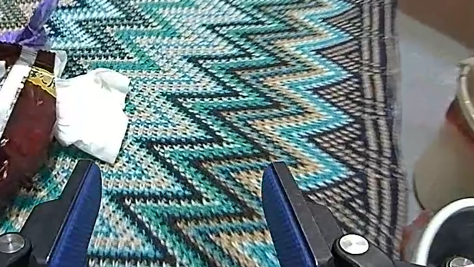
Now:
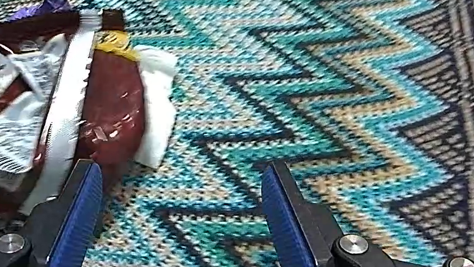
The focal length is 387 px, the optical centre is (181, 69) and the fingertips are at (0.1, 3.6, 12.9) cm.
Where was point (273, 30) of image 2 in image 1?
[208, 58]
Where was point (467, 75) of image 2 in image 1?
[371, 94]
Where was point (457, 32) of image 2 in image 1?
[366, 60]
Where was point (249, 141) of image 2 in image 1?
[186, 144]
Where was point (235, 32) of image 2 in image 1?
[177, 59]
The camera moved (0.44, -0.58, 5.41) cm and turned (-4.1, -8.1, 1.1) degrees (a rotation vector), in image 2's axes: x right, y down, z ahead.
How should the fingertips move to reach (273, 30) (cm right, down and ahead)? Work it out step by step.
Same point in image 1: (208, 58)
Lens distortion: small
With the camera's turn undone = (208, 58) rotated by (4.1, 8.1, -1.1) degrees = (264, 29)
Parallax in x = 264 - 273 = -9 px, too small to triangulate
Depth by eye: about 24.0 cm
Right of the camera: about 5.9 cm
Down from the camera: about -2.5 cm
From the fingertips = (right, down, depth) - fingertips = (5.9, -2.5, 24.0) - (0.1, 3.6, 12.9) = (5.8, -6.1, 11.1) cm
Between the fingers? no
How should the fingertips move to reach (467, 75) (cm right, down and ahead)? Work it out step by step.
Same point in image 1: (371, 94)
Lens distortion: too large to triangulate
Depth by eye: about 18.9 cm
Right of the camera: about 17.5 cm
Down from the camera: about 0.3 cm
From the fingertips = (right, down, depth) - fingertips = (17.5, 0.3, 18.9) - (0.1, 3.6, 12.9) = (17.4, -3.3, 6.0) cm
Between the fingers? no
